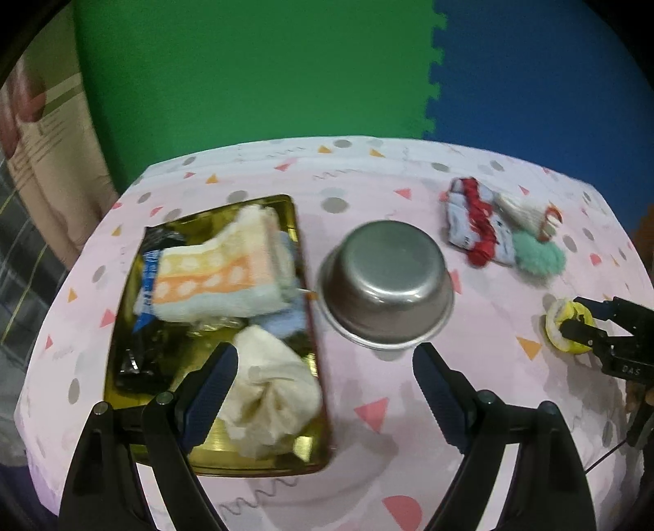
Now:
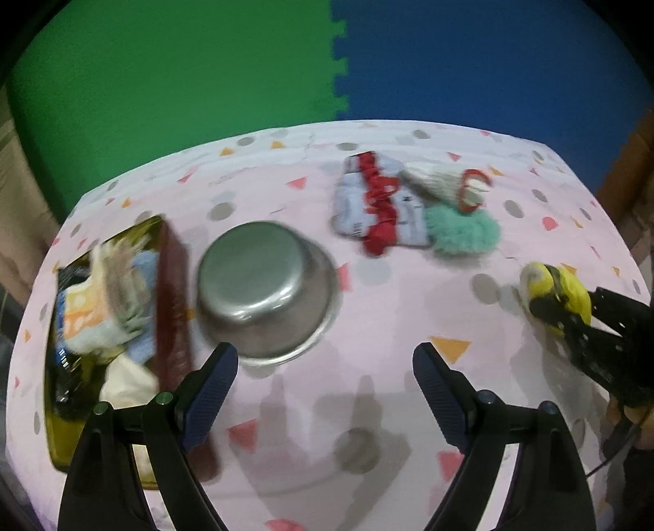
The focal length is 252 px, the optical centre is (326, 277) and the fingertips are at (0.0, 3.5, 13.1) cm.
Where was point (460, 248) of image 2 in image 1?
[540, 270]
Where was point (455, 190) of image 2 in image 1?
[538, 222]
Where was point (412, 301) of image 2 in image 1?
[504, 308]
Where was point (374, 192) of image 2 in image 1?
[476, 214]
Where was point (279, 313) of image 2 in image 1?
[416, 304]
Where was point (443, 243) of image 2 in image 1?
[527, 264]
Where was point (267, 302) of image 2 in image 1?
[408, 293]
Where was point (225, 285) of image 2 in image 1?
[374, 271]
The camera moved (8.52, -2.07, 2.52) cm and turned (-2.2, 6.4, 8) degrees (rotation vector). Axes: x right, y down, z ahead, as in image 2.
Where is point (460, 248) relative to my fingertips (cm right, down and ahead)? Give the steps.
Same point in image 1: (540, 270)
Lens distortion: too large to triangulate
Depth ≈ 19.5 cm
Right of the camera ≈ 11.6 cm
Down from the camera ≈ -2.5 cm
From the fingertips = (right, down, depth) − fingertips = (11.6, -2.5, 19.5) − (0.0, 3.5, 13.1) = (11.6, -6.0, 6.4) cm
Between the fingers? no
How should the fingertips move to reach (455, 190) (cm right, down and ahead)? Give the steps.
Same point in image 1: (538, 222)
Lens distortion: too large to triangulate
Depth ≈ 20.1 cm
Right of the camera ≈ 11.9 cm
Down from the camera ≈ -8.1 cm
From the fingertips = (right, down, depth) − fingertips = (11.9, -8.1, 20.1) − (0.0, 3.5, 13.1) = (11.9, -11.6, 7.0) cm
Between the fingers? no
